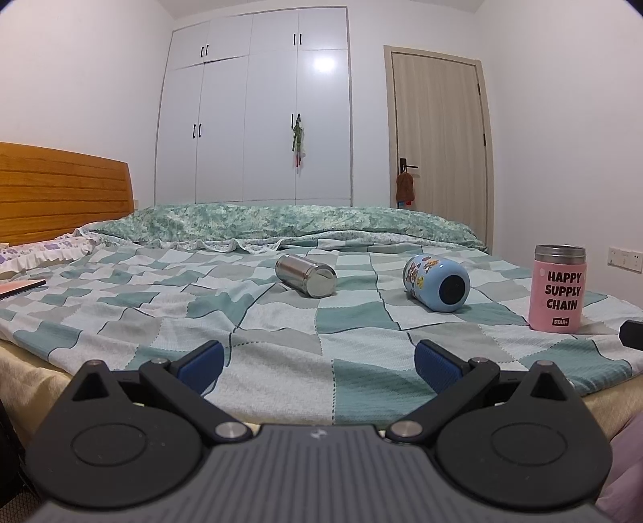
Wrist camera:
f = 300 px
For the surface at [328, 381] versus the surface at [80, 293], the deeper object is the surface at [80, 293].
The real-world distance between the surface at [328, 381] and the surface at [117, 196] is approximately 2.17m.
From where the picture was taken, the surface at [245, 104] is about 2.17m away.
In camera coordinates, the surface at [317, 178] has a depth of 2.27m.
